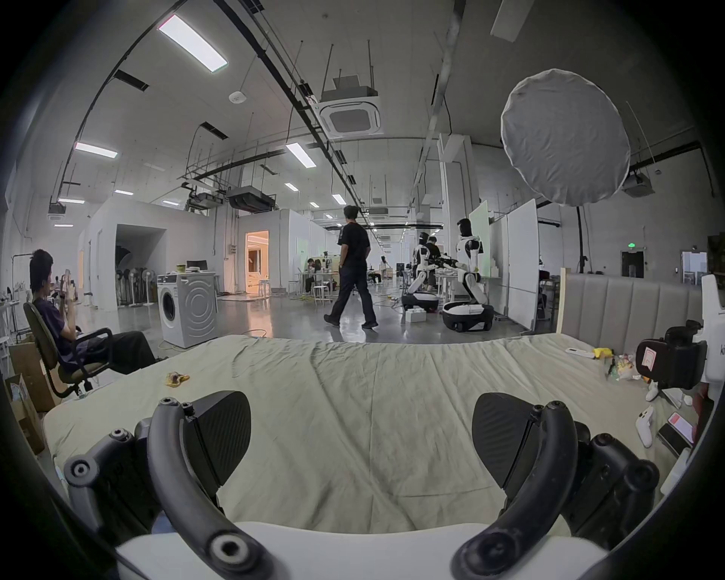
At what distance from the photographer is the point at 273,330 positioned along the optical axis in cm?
309.5

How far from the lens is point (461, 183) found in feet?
17.701

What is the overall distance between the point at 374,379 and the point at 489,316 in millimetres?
2532

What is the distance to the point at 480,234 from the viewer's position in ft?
12.016

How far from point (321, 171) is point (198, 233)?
189.11 inches

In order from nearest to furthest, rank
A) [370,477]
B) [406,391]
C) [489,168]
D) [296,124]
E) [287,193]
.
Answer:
[370,477] → [406,391] → [296,124] → [489,168] → [287,193]

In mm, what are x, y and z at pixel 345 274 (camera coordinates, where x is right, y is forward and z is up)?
(-264, 3199, 245)

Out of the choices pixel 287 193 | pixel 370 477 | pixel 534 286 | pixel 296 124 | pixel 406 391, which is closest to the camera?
pixel 370 477

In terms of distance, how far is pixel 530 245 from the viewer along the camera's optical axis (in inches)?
88.39

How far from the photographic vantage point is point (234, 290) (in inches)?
266.39

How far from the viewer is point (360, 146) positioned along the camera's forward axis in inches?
233.80

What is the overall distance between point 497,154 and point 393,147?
139.65 inches

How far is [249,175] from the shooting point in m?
6.061

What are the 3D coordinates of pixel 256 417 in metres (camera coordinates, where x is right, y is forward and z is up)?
(-0.259, 0.422, -0.308)

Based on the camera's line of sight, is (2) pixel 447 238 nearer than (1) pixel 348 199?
Yes

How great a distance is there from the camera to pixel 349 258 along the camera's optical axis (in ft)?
10.439

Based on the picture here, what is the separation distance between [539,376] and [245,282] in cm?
785.0

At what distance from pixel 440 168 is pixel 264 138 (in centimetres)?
541.0

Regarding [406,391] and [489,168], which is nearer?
[406,391]

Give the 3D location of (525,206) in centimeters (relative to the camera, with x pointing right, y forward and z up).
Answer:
(221.4, 224.7, 115.9)

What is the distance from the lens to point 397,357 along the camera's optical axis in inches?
32.83

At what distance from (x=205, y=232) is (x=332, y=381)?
819.3 centimetres
